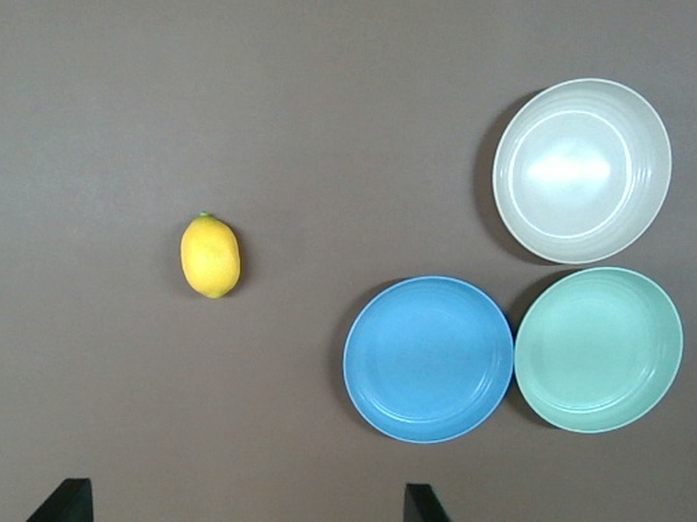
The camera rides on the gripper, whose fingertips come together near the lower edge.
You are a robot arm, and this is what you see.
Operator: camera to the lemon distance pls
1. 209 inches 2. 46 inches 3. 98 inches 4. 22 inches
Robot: 4. 22 inches
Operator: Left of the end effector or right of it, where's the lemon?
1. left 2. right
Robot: 1. left
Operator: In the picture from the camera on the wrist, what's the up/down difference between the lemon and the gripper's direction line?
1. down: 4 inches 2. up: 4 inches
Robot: 2. up: 4 inches
